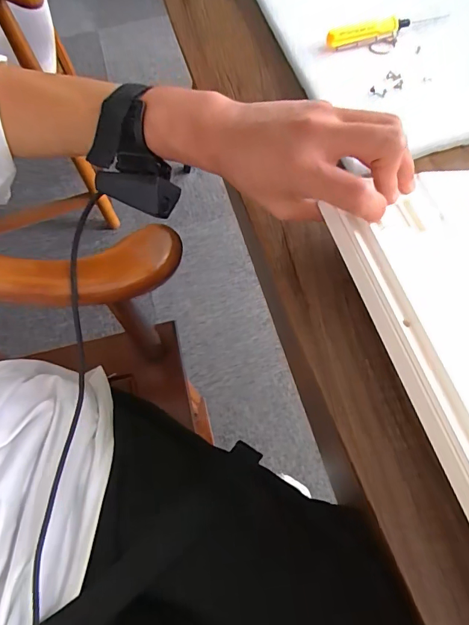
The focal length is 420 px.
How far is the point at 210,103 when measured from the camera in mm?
295

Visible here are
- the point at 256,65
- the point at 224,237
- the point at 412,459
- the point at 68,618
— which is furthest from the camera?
the point at 224,237

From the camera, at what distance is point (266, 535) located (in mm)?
412

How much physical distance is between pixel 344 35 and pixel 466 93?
12.3 centimetres

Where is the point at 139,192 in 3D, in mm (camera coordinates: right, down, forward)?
(-76, -97, 336)

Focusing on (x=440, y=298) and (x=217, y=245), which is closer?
(x=440, y=298)

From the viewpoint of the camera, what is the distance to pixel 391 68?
385 mm

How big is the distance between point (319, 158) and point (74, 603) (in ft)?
1.334

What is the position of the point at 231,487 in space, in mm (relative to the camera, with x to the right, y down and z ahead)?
(-3, 180, 441)

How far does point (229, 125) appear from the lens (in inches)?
11.31

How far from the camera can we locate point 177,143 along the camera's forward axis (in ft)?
0.983

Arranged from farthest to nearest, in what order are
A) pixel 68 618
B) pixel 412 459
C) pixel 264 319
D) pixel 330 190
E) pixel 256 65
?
pixel 264 319
pixel 256 65
pixel 68 618
pixel 412 459
pixel 330 190

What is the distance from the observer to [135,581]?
378 mm

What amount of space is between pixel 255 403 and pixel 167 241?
0.677 meters

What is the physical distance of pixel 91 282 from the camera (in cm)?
39.1

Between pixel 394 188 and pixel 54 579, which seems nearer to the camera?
pixel 394 188

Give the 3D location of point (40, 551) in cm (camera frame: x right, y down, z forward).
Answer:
(-17.1, 21.0, 37.3)

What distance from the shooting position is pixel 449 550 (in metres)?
0.254

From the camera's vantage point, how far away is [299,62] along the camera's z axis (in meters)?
0.418

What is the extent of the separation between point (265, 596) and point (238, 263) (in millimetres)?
879

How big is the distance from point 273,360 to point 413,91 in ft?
2.472

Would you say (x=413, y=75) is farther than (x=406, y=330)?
Yes

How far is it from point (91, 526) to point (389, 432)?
28.4 cm
